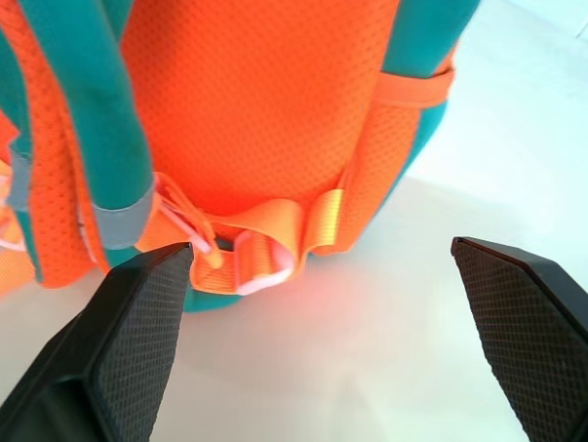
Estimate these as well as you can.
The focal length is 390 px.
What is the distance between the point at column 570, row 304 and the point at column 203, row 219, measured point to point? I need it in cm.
I get 10.8 centimetres.
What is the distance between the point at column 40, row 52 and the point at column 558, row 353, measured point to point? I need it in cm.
I get 11.8 centimetres.
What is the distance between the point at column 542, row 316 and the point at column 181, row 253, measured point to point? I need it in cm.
I get 7.8 centimetres.
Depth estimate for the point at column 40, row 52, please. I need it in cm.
Depth: 8.2 centimetres.
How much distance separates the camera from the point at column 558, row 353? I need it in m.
Approximately 0.065 metres.
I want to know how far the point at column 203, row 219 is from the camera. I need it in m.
Around 0.136 metres.
